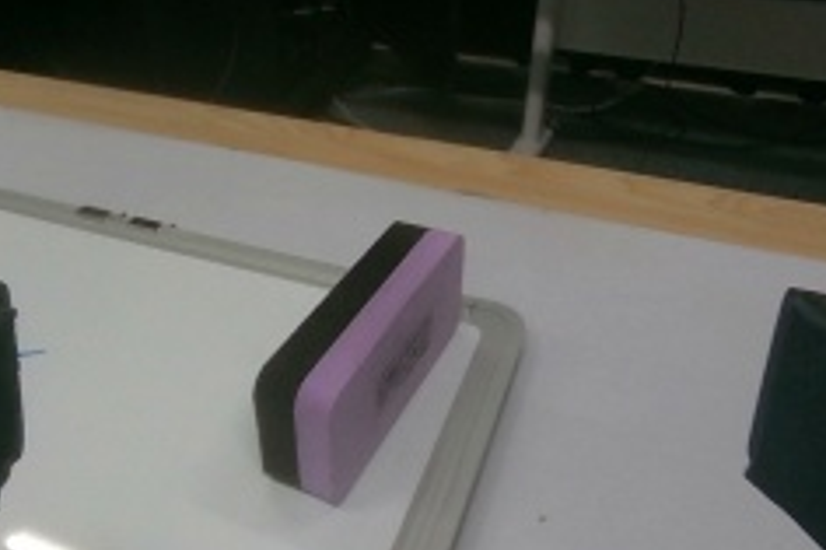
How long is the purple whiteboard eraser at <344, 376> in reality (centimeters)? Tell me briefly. 11.0 cm, roughly.
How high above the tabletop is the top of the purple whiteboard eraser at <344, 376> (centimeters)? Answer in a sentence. Its top is 5.9 cm up.
